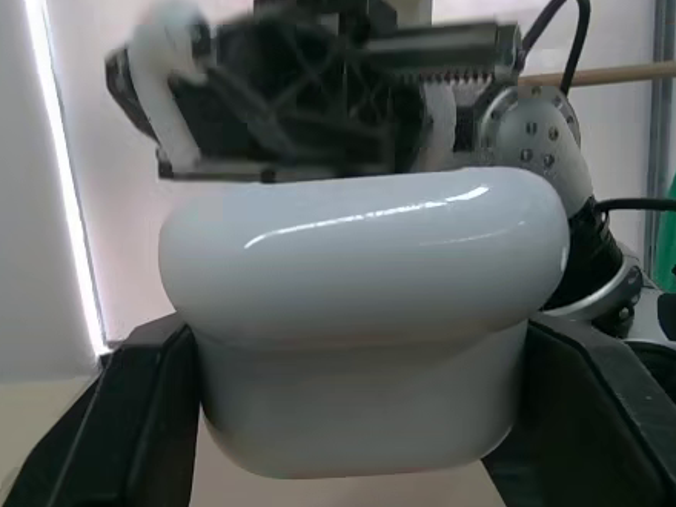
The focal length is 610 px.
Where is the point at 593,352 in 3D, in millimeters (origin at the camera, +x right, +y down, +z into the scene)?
(33, 13, 78)

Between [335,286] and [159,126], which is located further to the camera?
[159,126]

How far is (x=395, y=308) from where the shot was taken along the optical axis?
7.6 centimetres

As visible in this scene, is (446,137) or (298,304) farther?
(446,137)

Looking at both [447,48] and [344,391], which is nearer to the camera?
[344,391]

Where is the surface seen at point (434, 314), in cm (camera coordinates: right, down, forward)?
(1.2, 0.8, 7.7)

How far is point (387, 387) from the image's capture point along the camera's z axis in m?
0.087

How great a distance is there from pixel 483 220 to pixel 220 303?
3.4cm

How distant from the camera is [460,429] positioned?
8.9 cm

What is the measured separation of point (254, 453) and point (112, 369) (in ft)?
0.088

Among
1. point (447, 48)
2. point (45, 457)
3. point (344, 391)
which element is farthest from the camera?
point (447, 48)

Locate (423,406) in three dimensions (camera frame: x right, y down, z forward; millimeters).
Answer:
(12, 22, 88)

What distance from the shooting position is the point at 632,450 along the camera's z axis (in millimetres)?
63

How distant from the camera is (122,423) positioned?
6.5 centimetres

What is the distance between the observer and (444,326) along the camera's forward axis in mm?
78

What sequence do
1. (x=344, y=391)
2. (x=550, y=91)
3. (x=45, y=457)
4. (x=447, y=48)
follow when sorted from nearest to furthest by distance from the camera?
1. (x=45, y=457)
2. (x=344, y=391)
3. (x=447, y=48)
4. (x=550, y=91)

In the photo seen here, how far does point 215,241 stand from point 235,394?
25mm

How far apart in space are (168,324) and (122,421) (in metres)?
0.026

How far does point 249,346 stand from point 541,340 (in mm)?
42

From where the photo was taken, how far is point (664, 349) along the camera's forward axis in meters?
0.332

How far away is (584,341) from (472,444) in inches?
0.88

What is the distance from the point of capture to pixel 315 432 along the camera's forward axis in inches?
3.51

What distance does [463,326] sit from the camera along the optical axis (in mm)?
78
